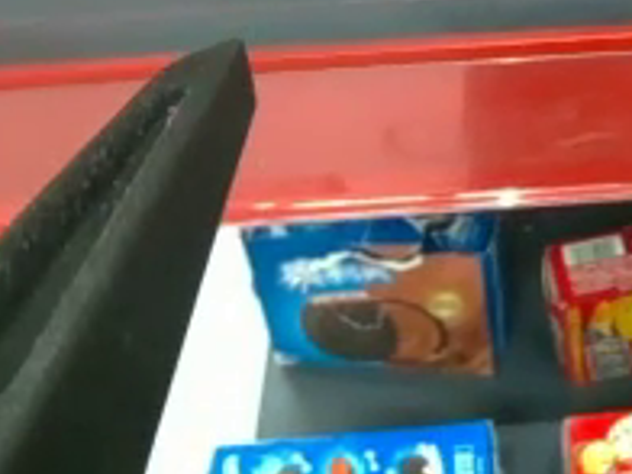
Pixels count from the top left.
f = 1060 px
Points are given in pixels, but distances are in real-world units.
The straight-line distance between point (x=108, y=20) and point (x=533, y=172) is 10 centimeters.
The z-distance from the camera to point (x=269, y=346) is 64 centimeters.
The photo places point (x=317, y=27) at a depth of 23 centimeters.
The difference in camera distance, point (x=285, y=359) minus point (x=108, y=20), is 40 centimeters.
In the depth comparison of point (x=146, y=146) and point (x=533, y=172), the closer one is point (x=146, y=146).
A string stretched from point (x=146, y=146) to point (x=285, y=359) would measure 53 centimeters.
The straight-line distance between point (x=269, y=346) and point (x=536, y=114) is 43 centimeters.
